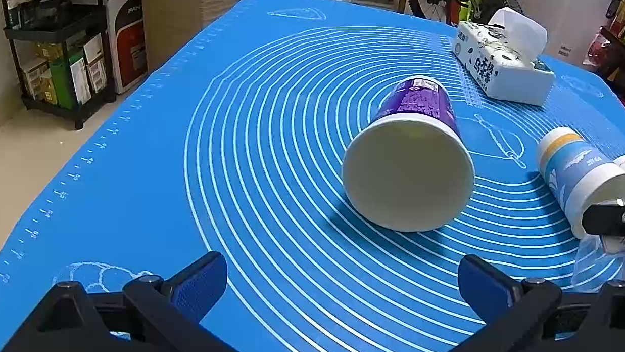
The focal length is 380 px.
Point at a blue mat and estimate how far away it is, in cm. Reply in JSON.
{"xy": [269, 150], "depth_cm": 29.1}
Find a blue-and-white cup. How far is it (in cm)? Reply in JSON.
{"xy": [579, 176], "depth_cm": 25.2}
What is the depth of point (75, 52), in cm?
82.6
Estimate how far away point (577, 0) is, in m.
1.213
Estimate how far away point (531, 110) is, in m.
0.428
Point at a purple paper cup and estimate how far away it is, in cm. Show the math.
Location: (413, 161)
Edge pixels: (342, 183), (460, 139)
Apparent size = √((460 − 342)² + (183 − 139)²) = 126 px
Actual size ≈ 7.7 cm
Depth = focal length × actual size ÷ apparent size = 380 × 7.7 ÷ 126 = 23.2 cm
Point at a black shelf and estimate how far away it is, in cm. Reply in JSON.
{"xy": [56, 24], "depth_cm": 74.2}
